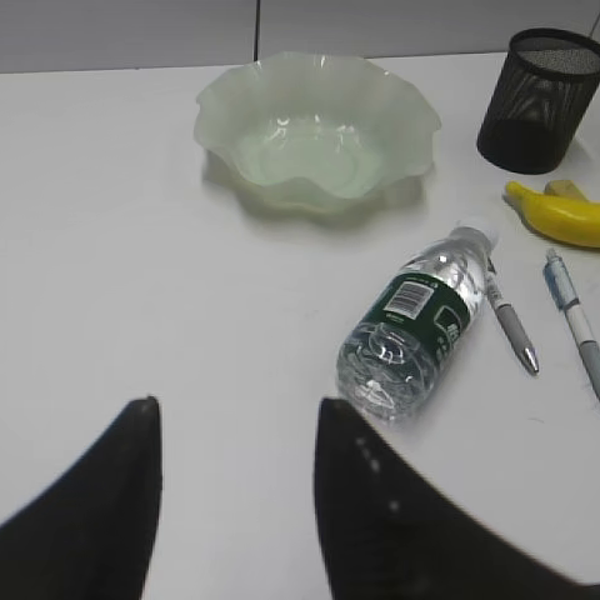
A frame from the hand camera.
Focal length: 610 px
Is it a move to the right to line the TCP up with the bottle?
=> yep
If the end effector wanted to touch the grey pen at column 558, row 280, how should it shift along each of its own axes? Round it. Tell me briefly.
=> Go 25 cm right, 10 cm down and 34 cm forward.
